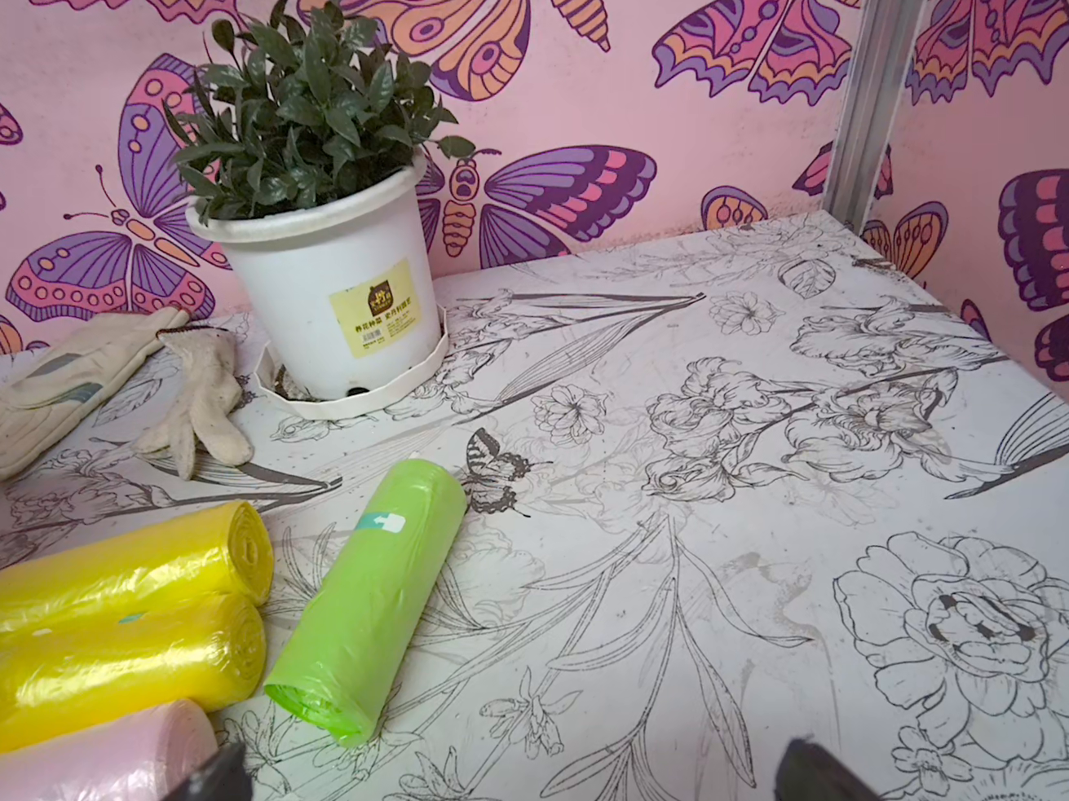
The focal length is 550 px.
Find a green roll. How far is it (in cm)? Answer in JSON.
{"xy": [329, 681], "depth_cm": 22.5}
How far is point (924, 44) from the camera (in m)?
0.468
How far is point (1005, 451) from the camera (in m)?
0.314
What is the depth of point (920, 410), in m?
0.347
